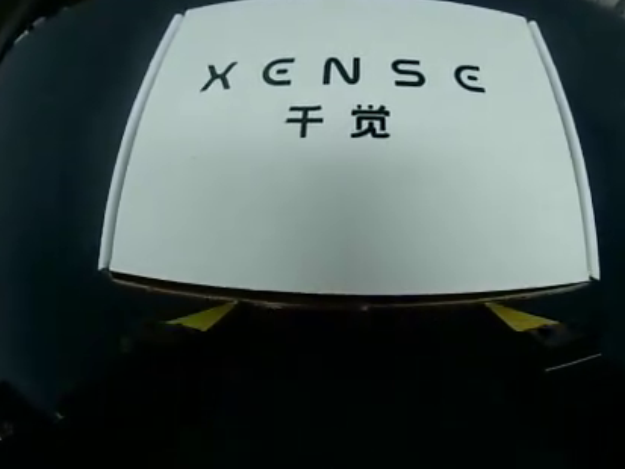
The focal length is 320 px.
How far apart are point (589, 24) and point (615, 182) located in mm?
170

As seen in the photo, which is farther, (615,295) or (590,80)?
(590,80)

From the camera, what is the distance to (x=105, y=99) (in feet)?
0.62

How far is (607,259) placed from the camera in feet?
0.42

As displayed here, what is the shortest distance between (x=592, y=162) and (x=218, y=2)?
0.974 ft

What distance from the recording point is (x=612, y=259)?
12.7cm

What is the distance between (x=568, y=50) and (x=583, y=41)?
3.3 cm

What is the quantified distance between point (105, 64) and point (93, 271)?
171 mm

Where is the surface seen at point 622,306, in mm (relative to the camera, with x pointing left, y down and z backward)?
(-181, 52, -120)

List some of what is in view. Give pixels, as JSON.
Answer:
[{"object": "box", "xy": [354, 149]}]

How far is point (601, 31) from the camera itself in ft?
0.51

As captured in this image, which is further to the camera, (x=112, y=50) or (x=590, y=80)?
(x=112, y=50)

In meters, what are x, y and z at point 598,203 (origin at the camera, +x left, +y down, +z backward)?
(-0.170, -0.013, -0.134)

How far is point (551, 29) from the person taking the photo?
0.525 feet

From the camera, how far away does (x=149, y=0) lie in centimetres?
21.2

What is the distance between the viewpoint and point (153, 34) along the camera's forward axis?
0.651ft

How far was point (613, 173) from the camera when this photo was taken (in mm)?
135
